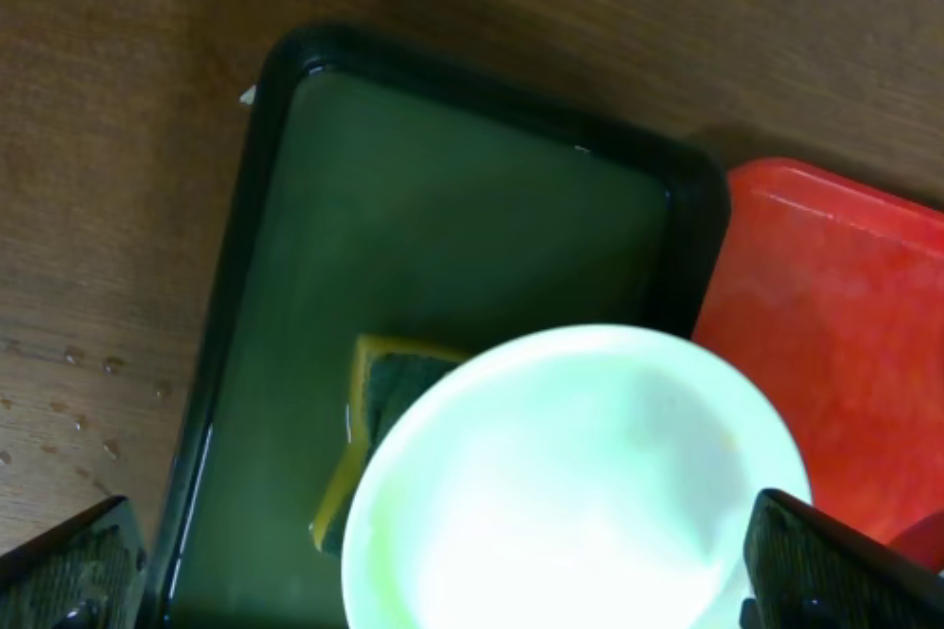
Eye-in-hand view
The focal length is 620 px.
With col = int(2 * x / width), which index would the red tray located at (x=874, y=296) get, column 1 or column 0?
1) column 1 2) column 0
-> 1) column 1
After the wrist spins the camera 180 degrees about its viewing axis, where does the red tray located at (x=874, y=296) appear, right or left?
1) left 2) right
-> 1) left
